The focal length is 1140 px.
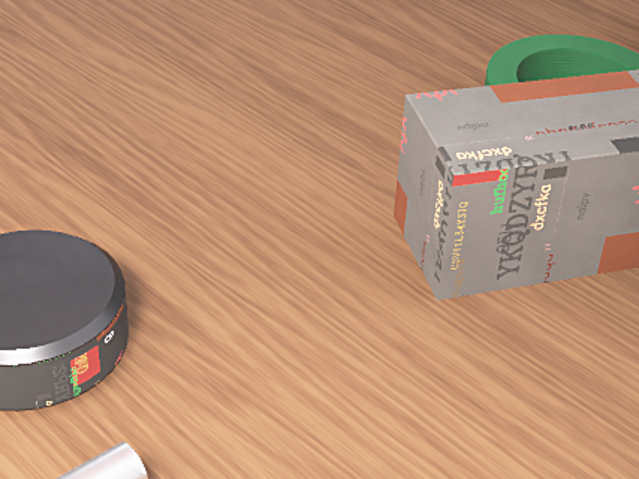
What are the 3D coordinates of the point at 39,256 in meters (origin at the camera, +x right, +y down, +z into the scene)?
(-0.122, 0.007, 0.509)

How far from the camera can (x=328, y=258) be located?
57.0 cm

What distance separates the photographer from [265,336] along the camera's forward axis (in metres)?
0.526

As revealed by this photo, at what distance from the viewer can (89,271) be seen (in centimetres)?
50.3

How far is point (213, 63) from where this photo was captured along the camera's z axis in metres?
0.712

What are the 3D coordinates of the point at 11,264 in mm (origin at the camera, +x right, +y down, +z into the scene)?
(-133, 11, 505)

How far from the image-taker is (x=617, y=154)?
519 mm

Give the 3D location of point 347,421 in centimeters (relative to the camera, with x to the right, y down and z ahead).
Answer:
(1.2, 7.7, 48.7)

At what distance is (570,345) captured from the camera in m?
0.528

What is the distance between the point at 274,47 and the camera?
0.731m

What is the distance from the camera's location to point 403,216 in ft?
1.907

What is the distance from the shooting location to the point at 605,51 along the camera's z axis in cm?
69.7
